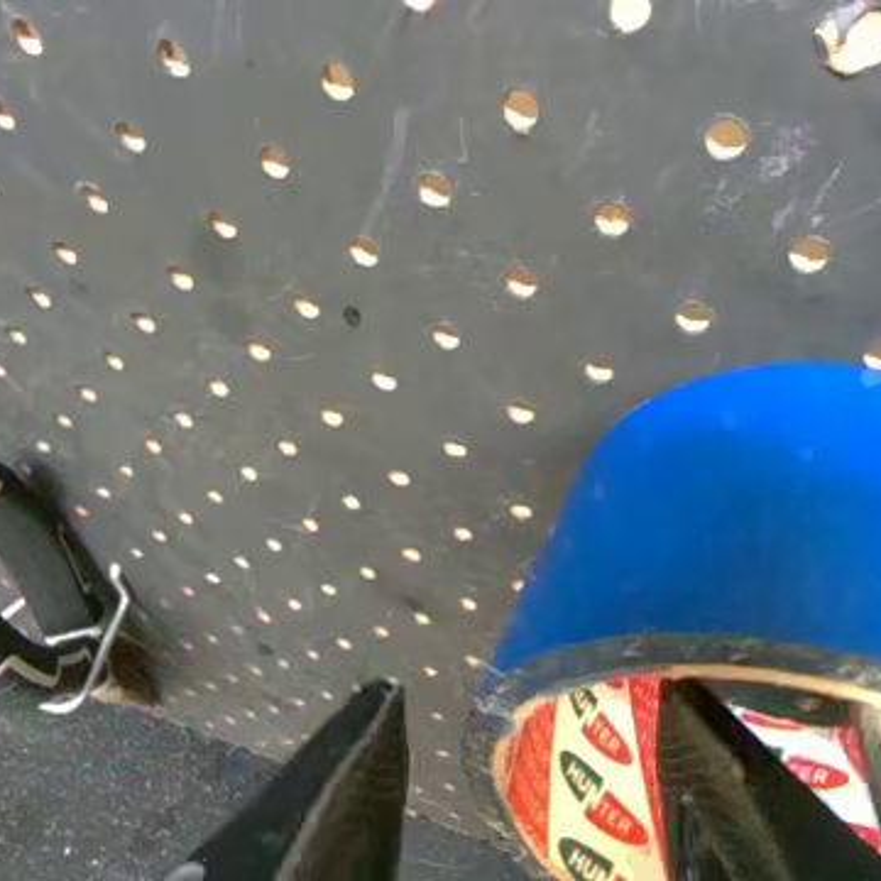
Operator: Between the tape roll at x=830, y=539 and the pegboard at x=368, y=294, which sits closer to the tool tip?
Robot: tape roll
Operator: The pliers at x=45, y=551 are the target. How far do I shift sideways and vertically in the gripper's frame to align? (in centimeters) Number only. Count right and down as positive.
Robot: [-14.0, 5.9]
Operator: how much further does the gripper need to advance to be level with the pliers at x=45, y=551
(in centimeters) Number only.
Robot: 10.9
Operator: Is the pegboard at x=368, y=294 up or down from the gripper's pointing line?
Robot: up
